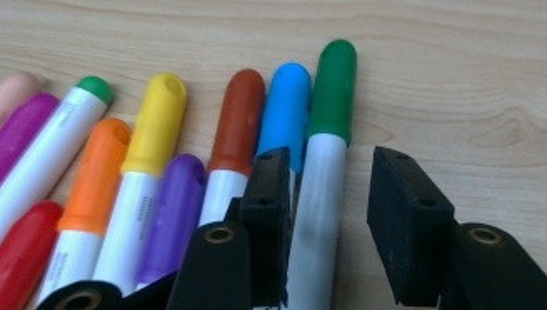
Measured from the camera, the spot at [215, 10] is 18.5 centimeters away.
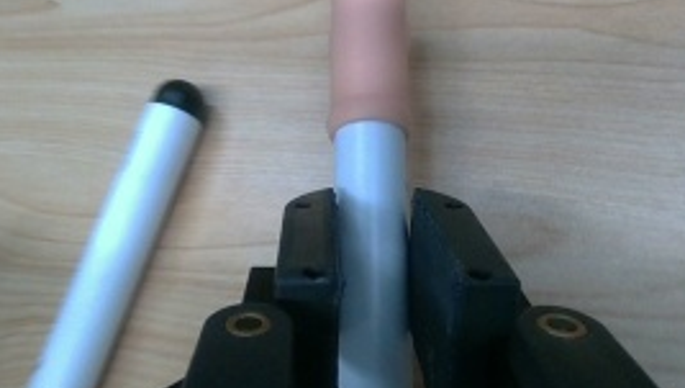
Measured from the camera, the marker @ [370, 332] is 9.0 centimeters away.
